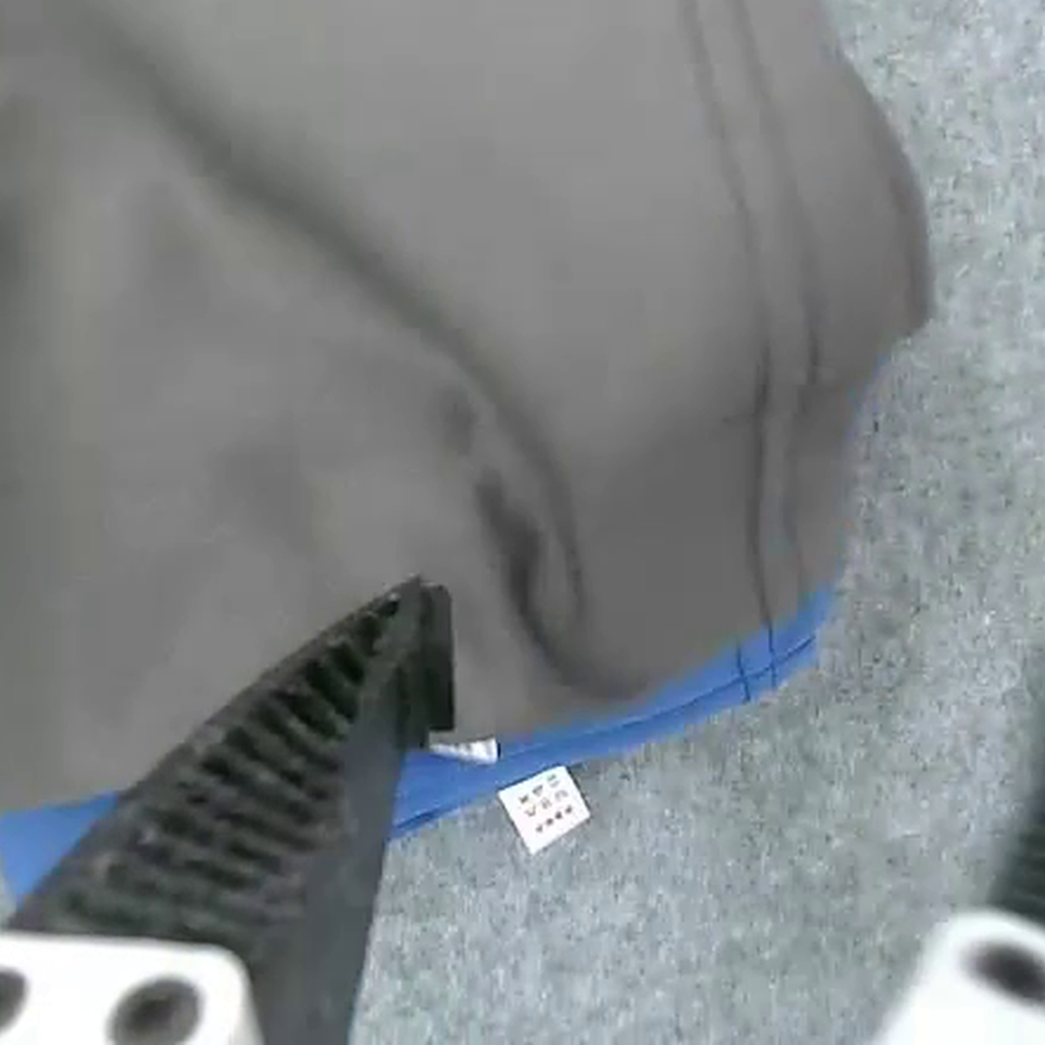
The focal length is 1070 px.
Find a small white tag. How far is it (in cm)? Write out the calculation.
Position in the image: (539, 805)
Opposite edges: (515, 824), (578, 788)
Apparent span = sqrt((578 - 515)^2 + (824 - 788)^2) = 73 px
Physical span: about 1.5 cm
Depth = focal length * physical span / apparent span = 1070 * 1.5 / 73 = 22.0 cm
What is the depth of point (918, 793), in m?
0.23
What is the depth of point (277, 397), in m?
0.17
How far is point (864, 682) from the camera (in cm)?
23.0
